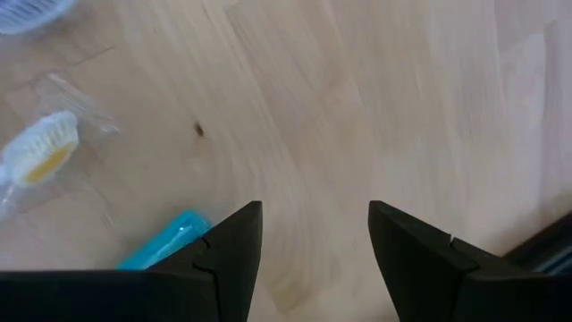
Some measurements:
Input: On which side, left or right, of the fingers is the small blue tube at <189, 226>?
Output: left
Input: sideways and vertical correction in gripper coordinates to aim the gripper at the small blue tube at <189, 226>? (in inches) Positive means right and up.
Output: -2.3, -1.0
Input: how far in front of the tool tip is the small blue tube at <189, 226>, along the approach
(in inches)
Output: 1.1
